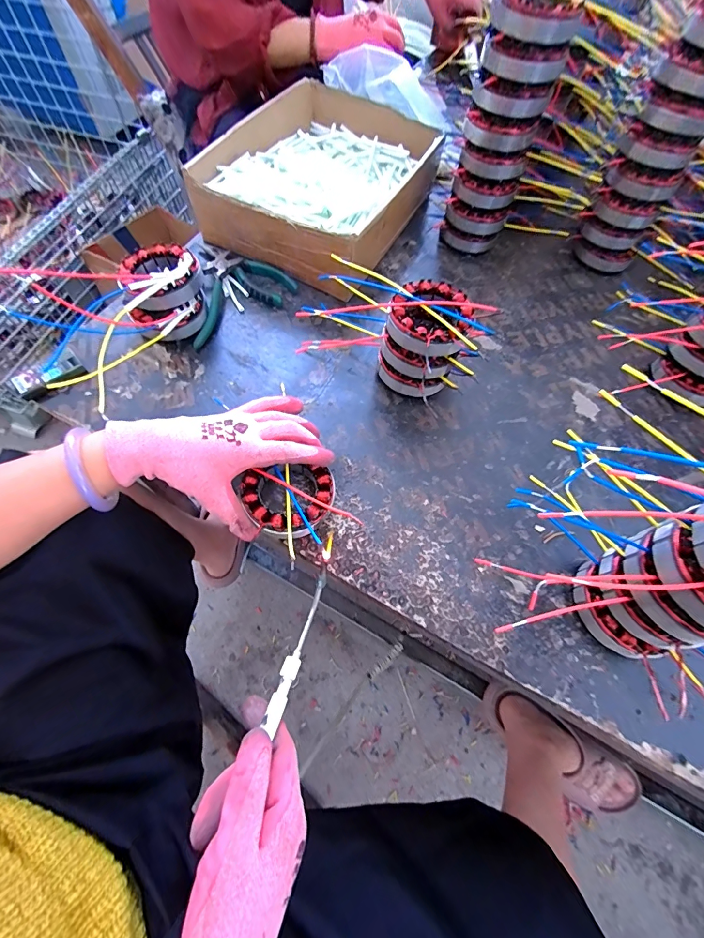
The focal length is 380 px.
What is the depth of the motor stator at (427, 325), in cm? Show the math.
Opposite edges: (390, 319), (474, 320)
Real span ≈ 8.5 cm
Span in pixels = sqrt((474 - 390)^2 + (320 - 319)^2) = 84 px
Depth = focal length * real span / span in pixels = 380 * 8.5 / 84 = 38.5 cm
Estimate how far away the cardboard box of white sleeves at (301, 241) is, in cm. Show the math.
Opposite edges: (193, 158), (393, 245)
Real span ≈ 31.4 cm
Span in pixels = sqrt((393 - 193)^2 + (245 - 158)^2) = 218 px
Depth = focal length * real span / span in pixels = 380 * 31.4 / 218 = 54.7 cm
